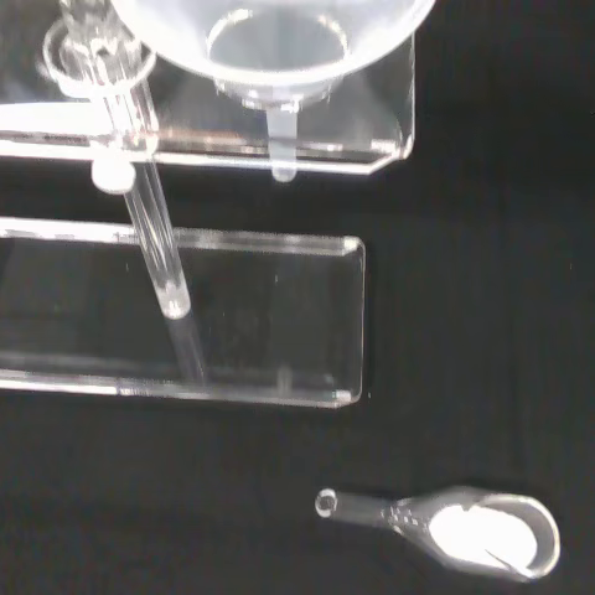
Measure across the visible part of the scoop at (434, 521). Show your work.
Physical span: about 10.7 cm
Endpoints: (316, 500), (559, 545)
Span in the image = sqrt((559 - 316)^2 + (545 - 500)^2) = 247 px
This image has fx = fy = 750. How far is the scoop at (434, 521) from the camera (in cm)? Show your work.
Distance = focal length * physical span / span in the image = 750 * 10.7 / 247 = 32.5 cm
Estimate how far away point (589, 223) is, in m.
0.426
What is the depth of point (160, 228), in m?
0.324
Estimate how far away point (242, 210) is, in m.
0.435
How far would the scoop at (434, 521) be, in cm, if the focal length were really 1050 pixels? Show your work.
Distance = focal length * physical span / span in the image = 1050 * 10.7 / 247 = 45.5 cm
